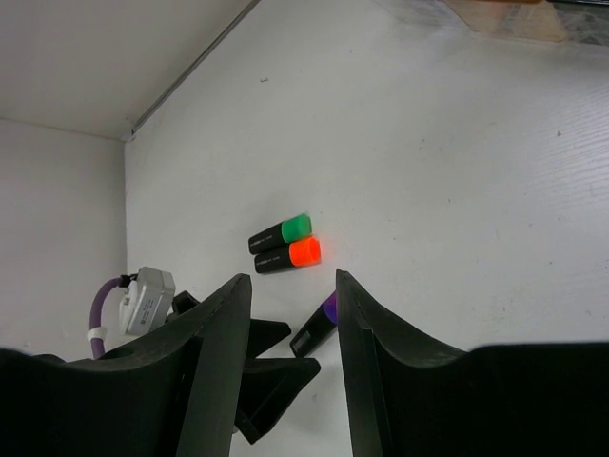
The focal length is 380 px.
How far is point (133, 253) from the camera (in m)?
0.787
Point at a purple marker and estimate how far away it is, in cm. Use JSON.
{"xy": [320, 326], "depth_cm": 38.3}
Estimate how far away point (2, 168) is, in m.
0.746
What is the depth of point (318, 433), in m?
0.394
